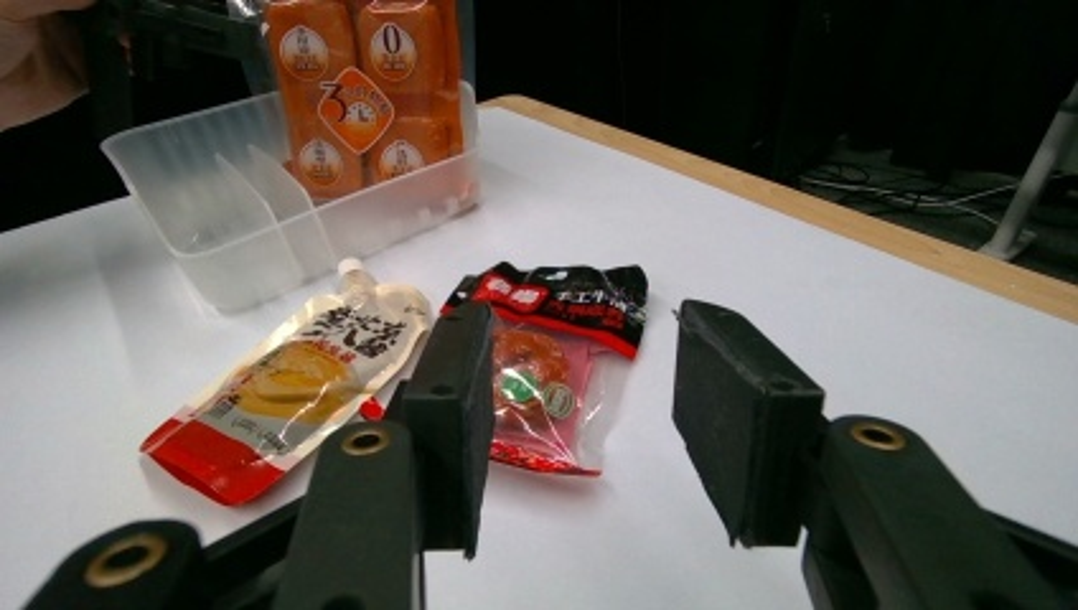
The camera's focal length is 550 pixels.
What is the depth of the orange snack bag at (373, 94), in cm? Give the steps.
Physical size ≈ 13.8 cm
Opposite edges: (284, 102), (461, 88)
Size in pixels = √((461 - 284)² + (102 - 88)²) = 178 px
Distance = focal length × physical size / size in pixels = 550 × 13.8 / 178 = 42.6 cm
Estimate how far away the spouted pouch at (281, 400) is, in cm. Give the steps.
Physical size ≈ 15.7 cm
Opposite edges: (189, 484), (408, 287)
Size in pixels = √((408 - 189)² + (484 - 287)²) = 295 px
Distance = focal length × physical size / size in pixels = 550 × 15.7 / 295 = 29.3 cm
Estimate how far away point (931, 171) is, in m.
1.773
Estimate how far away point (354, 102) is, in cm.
41.0
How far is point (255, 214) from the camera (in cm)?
45.4
